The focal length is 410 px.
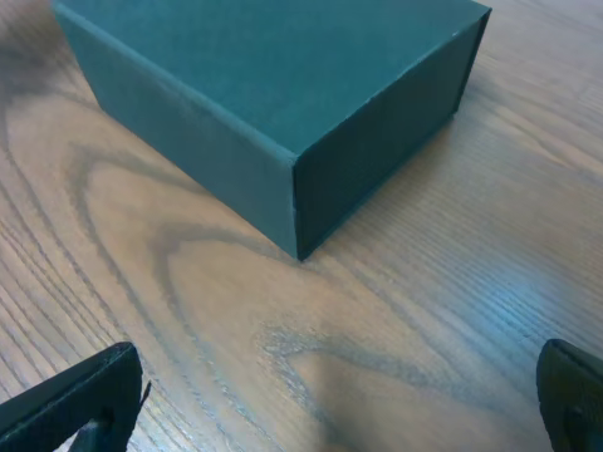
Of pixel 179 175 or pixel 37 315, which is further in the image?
pixel 179 175

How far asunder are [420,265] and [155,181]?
180 mm

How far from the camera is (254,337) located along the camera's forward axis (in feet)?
0.702

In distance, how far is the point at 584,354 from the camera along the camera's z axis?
8.0 cm

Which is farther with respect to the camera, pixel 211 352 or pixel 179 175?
pixel 179 175

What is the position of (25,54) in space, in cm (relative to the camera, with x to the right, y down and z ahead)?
(-23.8, -14.9, 36.9)

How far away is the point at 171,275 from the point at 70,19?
0.161 metres

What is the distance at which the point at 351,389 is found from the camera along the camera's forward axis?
19.6 cm

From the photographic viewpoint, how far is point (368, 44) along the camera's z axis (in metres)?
0.218

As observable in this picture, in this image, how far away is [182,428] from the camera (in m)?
0.190

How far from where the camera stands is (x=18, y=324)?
0.224 meters

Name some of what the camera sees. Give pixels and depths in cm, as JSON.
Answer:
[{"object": "box", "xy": [280, 151], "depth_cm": 17.5}]

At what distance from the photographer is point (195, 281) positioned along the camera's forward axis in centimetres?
23.4

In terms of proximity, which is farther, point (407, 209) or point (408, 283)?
point (407, 209)

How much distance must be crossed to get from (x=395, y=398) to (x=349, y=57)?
0.569 ft

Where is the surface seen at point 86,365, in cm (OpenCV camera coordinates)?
(-4.2, 2.8, 8.3)

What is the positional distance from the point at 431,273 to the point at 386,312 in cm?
3.7

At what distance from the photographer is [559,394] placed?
8.2 centimetres
